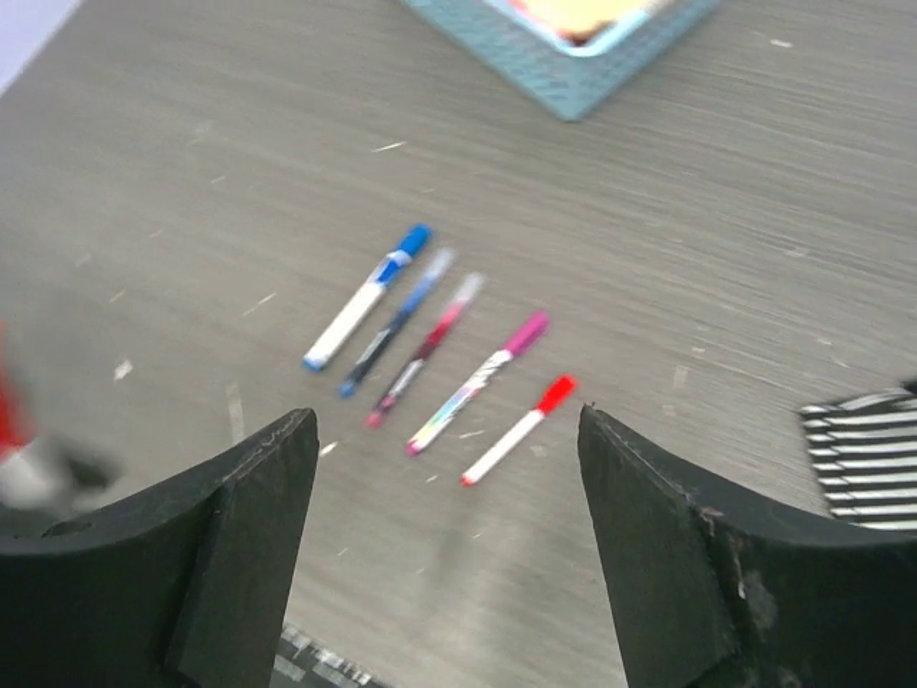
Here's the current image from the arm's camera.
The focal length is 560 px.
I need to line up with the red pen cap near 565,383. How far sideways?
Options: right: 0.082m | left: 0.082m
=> right: 0.082m
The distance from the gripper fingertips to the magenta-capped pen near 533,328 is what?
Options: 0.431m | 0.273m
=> 0.273m
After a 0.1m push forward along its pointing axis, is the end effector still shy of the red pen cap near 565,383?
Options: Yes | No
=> Yes
